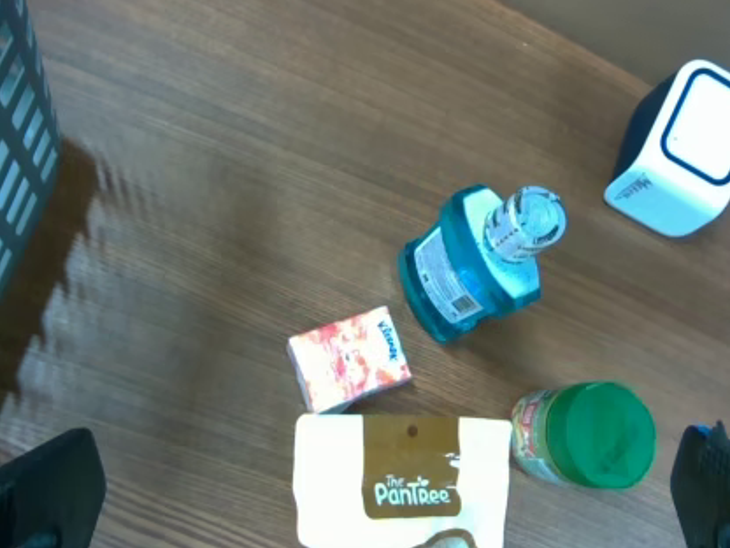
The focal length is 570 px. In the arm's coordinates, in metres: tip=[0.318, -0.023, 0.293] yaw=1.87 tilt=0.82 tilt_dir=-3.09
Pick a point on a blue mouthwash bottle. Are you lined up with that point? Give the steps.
Blue mouthwash bottle: at (469, 262)
Going straight down, the gripper lands at: (266, 452)
Offset right in the picture ≈ 0.095 m
Offset up in the picture ≈ 0.102 m
Picture right, in the arm's axes = (cos(yaw), sin(yaw)) = (cos(1.87), sin(1.87)) = (-0.295, 0.956)
Picture up, in the arm's axes = (-sin(yaw), cos(yaw)) = (-0.956, -0.295)
Move = offset right * picture right + offset up * picture up = 0.095 * (-0.295, 0.956) + 0.102 * (-0.956, -0.295) = (-0.126, 0.061) m
New position = tip + move = (0.318, -0.023) + (-0.126, 0.061) = (0.192, 0.038) m
Length of the move = sqrt((-0.126)^2 + 0.061^2) = 0.140 m
Lined up (within 0.02 m)? 0.140 >= 0.02, so no
